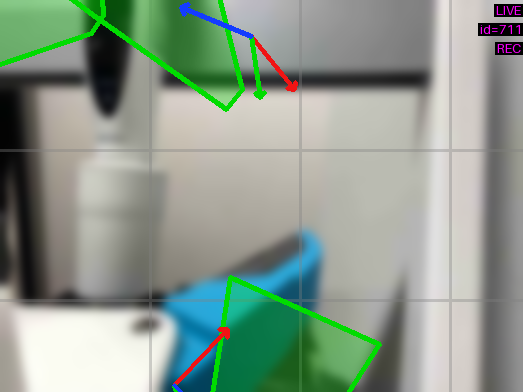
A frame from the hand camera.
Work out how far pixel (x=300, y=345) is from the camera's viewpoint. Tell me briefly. It's roughly 56.4 cm from the lens.
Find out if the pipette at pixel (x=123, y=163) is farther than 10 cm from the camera Yes
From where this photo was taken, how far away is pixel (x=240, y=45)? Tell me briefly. It's about 17.8 cm away.
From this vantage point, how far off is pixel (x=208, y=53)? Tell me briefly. Around 18.1 cm.
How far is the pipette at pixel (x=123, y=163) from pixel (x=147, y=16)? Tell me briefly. Approximately 6.4 cm.
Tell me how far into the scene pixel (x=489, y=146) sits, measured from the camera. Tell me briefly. That's 18.1 cm.
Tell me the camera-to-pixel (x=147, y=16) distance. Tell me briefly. Around 15.3 cm.
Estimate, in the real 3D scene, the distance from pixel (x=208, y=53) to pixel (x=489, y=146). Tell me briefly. Best guess: 14.8 cm.
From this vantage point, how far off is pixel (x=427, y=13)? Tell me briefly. Estimated at 16.0 cm.
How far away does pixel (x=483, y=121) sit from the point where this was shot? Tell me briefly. Maybe 14.2 cm.
